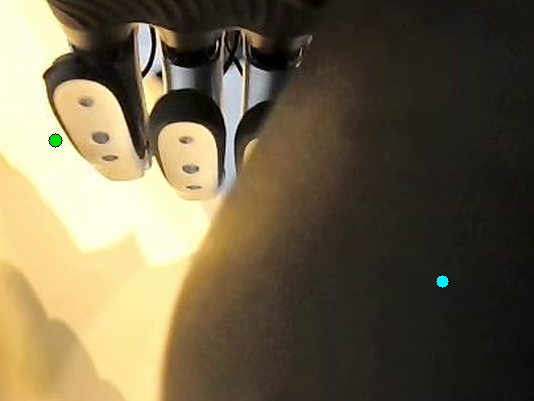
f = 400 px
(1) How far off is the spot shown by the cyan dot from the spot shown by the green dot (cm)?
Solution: 17.4 cm
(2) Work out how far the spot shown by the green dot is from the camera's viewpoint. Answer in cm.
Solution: 17.2 cm
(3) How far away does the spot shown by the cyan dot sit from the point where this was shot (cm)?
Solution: 4.7 cm
